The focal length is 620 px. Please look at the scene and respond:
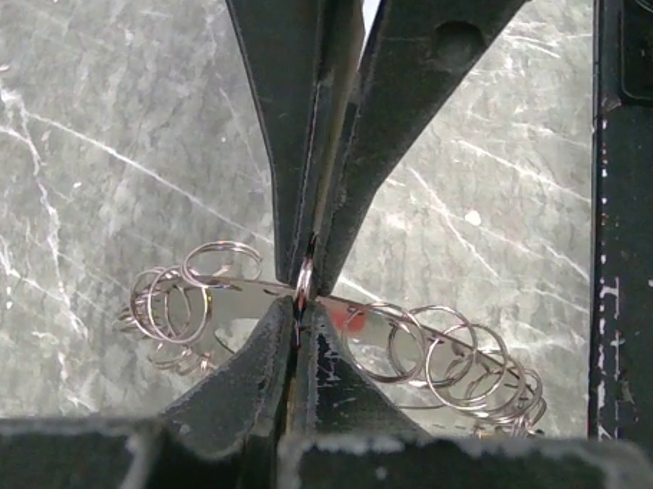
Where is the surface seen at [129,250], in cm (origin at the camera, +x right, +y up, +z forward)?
(-13.0, -0.4, 41.1)

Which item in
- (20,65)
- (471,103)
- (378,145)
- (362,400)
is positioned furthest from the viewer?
(20,65)

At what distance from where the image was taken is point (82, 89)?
0.47 metres

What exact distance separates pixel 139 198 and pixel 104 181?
0.106 ft

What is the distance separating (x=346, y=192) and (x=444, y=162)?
1.008 ft

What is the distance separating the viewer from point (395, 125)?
10.6cm

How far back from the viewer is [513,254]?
0.38 metres

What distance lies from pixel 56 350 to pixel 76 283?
4.5 centimetres

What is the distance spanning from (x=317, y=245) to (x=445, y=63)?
0.05 metres

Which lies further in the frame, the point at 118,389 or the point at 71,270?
the point at 71,270

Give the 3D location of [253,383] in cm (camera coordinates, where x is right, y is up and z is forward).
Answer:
(-1.1, -2.1, 9.3)

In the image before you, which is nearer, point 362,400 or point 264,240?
point 362,400

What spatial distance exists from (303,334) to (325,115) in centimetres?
4.1

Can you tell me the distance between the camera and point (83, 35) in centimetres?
49.9

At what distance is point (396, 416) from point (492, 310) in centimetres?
30.1

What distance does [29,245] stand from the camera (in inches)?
16.54

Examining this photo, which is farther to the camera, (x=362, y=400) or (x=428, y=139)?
(x=428, y=139)

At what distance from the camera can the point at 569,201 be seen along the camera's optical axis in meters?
0.39

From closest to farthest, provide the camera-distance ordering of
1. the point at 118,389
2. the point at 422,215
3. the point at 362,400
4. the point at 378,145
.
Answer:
1. the point at 362,400
2. the point at 378,145
3. the point at 118,389
4. the point at 422,215

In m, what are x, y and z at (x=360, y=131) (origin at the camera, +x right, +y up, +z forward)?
(0.006, 0.020, 0.108)

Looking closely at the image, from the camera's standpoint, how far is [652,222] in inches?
14.93

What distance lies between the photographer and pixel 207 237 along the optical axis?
1.343 feet

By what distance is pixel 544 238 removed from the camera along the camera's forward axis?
38.5 centimetres
